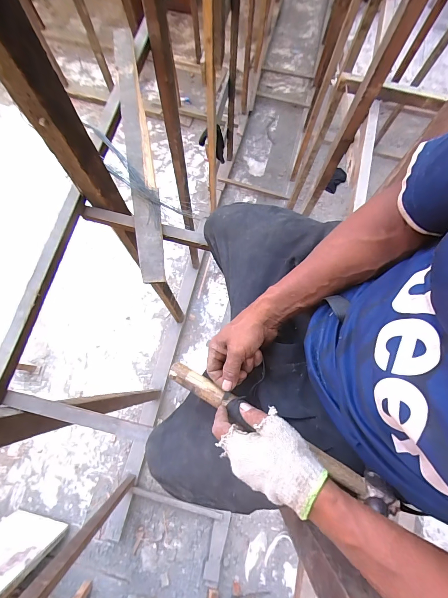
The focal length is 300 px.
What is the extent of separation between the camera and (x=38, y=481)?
2161mm

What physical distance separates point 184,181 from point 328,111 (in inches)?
31.01

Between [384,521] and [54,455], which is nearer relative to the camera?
[384,521]

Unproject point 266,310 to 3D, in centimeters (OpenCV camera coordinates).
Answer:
(5.9, 1.6, 41.5)

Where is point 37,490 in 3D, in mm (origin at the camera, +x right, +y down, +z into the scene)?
(-1341, 1370, 2134)

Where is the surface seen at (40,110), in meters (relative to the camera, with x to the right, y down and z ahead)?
(-0.304, -0.312, 0.493)

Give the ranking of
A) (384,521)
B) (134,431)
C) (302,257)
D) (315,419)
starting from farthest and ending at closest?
1. (134,431)
2. (302,257)
3. (315,419)
4. (384,521)

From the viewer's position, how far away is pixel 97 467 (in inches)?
86.51

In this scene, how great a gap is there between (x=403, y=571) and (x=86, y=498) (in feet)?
8.16

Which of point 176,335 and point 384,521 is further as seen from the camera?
point 176,335

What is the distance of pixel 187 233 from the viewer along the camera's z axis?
75.1 cm

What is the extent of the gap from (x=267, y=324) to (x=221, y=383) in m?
0.11

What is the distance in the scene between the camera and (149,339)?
2456mm

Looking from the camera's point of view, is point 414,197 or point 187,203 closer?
point 414,197

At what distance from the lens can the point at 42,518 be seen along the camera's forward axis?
2.03m

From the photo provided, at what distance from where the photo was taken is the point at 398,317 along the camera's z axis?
0.28 meters

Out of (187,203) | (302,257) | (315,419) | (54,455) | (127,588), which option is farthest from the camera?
(54,455)

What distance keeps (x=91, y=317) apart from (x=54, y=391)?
0.66 metres

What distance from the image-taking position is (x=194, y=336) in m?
2.48

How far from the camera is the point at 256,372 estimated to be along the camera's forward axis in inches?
18.44

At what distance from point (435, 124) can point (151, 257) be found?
0.58 meters

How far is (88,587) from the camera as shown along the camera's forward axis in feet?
6.24

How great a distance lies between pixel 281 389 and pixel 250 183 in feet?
8.65
